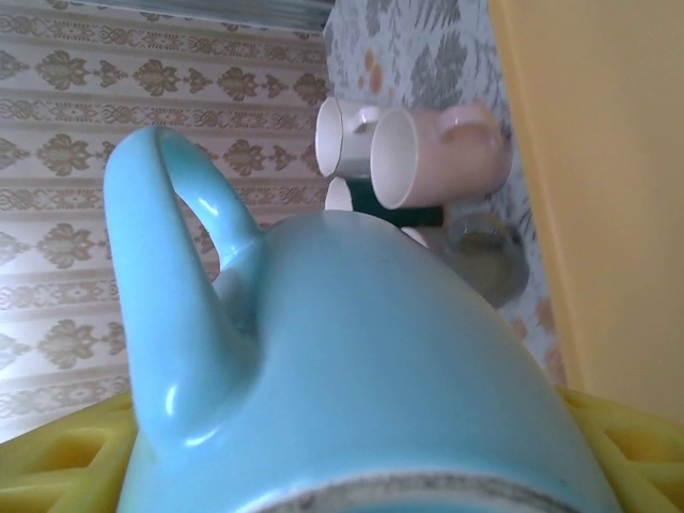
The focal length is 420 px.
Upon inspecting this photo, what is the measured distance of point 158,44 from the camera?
2.328 ft

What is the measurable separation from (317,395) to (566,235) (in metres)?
0.300

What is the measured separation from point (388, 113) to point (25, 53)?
63.5 centimetres

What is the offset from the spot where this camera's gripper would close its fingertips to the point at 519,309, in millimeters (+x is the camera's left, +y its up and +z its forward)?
(-147, -10, 261)

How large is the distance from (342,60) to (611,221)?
552mm

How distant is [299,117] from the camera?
77.1 cm

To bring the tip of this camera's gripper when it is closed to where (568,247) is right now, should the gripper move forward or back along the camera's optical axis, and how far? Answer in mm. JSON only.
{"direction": "forward", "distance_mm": 206}

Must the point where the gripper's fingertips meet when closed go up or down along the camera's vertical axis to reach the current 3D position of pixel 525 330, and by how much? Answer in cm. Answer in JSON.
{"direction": "down", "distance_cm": 2.8}

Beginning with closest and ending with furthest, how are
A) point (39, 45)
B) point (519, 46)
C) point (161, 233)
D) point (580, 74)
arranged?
point (161, 233) < point (580, 74) < point (519, 46) < point (39, 45)

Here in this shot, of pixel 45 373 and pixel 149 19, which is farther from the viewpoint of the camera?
pixel 149 19

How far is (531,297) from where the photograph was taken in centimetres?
34.2

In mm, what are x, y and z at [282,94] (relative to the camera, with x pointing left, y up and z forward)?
(117, 301, 769)

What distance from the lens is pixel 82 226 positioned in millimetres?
615

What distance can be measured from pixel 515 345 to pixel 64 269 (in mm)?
683

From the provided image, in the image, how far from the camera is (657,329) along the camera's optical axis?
0.806 ft

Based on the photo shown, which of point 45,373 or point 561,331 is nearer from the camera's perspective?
point 561,331

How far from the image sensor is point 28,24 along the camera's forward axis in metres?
0.646

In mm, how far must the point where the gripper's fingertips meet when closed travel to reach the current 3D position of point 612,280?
248

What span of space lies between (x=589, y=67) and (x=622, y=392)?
216 millimetres

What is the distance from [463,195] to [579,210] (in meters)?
0.092

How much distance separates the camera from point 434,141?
305 millimetres

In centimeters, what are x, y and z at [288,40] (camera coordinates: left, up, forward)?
(11.1, 41.8, 79.7)

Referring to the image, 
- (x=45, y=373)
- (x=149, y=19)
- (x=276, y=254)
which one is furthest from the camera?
(x=149, y=19)

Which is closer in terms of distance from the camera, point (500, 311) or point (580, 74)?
point (580, 74)

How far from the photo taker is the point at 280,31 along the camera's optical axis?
31.30 inches

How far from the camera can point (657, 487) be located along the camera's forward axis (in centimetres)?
5.6

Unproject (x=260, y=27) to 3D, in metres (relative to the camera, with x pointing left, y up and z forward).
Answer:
(0.162, 0.435, 0.782)
